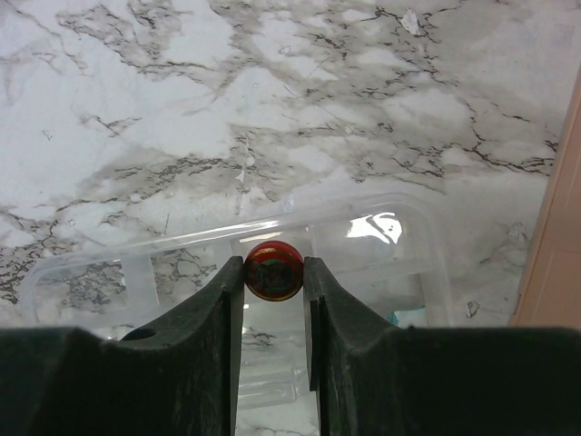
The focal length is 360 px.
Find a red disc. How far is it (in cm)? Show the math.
Pixel: (273, 265)
Endpoints: (273, 241), (273, 301)
Apparent size = 301 − 241 = 60 px
Real size ≈ 2.5 cm
Depth = focal length × real size ÷ apparent size = 360 × 2.5 ÷ 60 = 15.0 cm
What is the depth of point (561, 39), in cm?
17.9
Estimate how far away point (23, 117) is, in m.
0.198
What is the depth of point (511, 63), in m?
0.180
